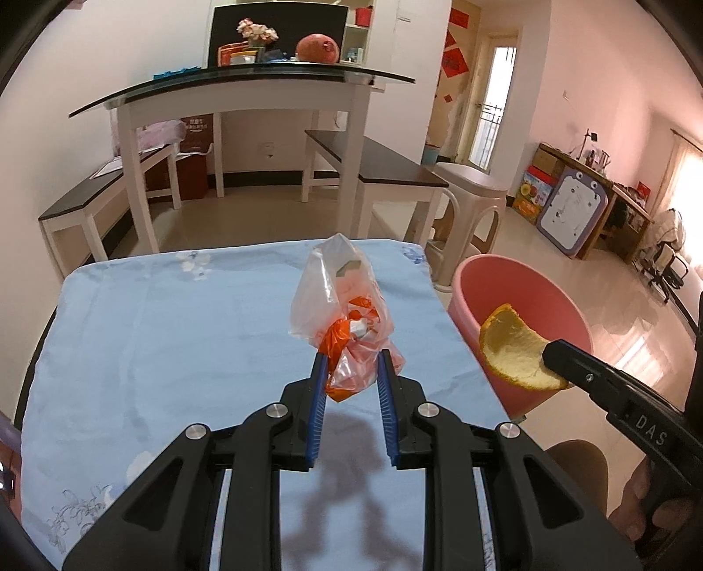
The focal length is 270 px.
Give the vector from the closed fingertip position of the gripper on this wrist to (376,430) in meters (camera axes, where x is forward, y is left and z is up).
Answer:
(0.062, -0.019, -0.077)

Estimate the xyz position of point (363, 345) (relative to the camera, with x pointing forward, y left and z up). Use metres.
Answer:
(0.122, -0.005, -0.026)

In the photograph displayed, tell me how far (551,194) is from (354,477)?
2.550m

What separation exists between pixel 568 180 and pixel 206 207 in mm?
2742

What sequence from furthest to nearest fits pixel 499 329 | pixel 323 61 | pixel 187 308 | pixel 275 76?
pixel 275 76 > pixel 323 61 > pixel 187 308 > pixel 499 329

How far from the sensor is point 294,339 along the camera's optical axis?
25.1 cm

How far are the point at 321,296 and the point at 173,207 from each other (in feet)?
5.769

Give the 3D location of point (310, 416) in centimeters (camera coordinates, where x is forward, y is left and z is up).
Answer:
(7.8, 1.3, -4.1)

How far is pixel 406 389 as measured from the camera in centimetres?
9.2

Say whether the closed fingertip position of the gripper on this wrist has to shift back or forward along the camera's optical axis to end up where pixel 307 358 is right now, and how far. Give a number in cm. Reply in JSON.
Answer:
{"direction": "forward", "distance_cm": 10.6}

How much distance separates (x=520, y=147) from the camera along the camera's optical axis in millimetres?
1868

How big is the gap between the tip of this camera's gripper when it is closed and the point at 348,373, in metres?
0.014

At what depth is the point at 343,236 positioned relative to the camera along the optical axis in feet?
0.432

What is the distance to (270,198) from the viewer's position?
155.9 centimetres

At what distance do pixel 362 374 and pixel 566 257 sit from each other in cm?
234.8

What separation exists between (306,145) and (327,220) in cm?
46.2

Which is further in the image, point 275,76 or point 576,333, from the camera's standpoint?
point 275,76

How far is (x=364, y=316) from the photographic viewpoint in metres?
0.126

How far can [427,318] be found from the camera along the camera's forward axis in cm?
28.4

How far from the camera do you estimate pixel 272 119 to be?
1.429 meters

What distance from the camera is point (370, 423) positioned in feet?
0.646

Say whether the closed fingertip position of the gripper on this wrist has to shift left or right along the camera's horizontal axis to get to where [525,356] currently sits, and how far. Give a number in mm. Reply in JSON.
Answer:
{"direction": "right", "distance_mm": 111}

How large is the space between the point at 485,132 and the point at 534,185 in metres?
1.037

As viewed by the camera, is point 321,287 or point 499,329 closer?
point 321,287

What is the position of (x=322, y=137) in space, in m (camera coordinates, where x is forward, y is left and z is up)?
(1.145, 0.145, 0.724)

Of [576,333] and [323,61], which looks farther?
[323,61]

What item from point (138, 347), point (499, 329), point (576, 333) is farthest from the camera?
point (576, 333)
